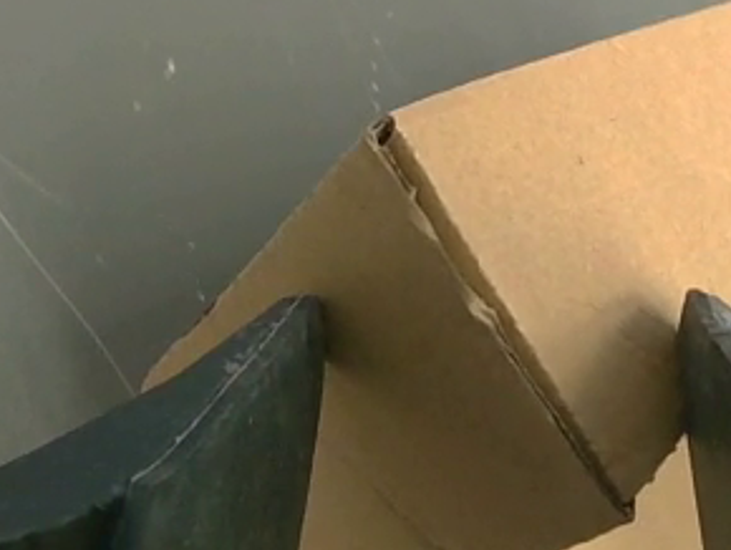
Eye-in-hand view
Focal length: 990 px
Along the camera's viewing axis, the spot at (114, 225) is 0.303 m out.
A straight line from the spot at (457, 468) to the spot at (210, 387) would be 0.047 m long.
The distance from the spot at (243, 291) to the spot at (717, 54) is 0.096 m.
The scene depth at the spot at (412, 384) is 0.143 m.
The spot at (243, 291) sits 0.165 m from the camera.
